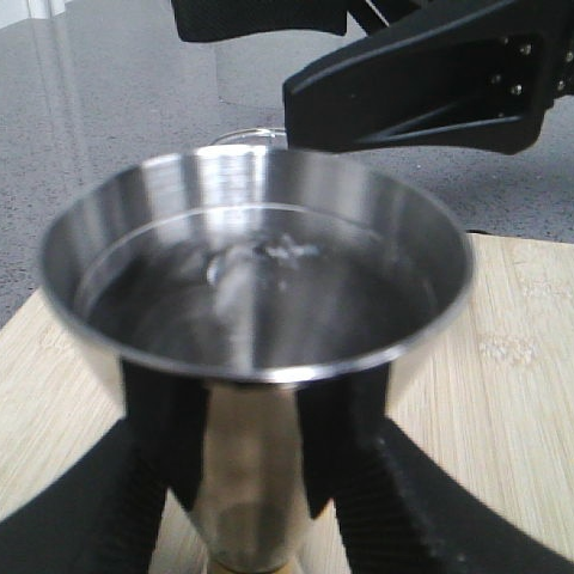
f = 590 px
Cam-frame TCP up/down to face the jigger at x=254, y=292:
up
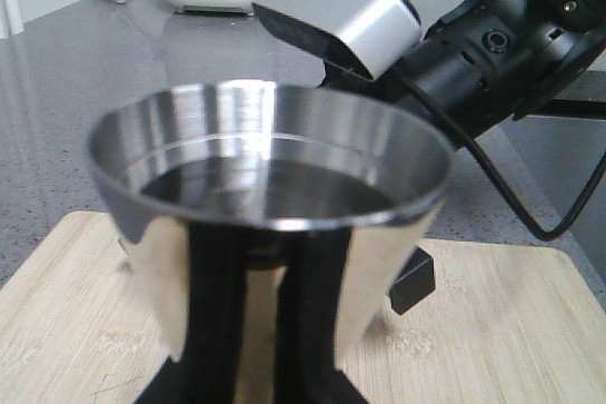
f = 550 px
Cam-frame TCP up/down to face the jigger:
up
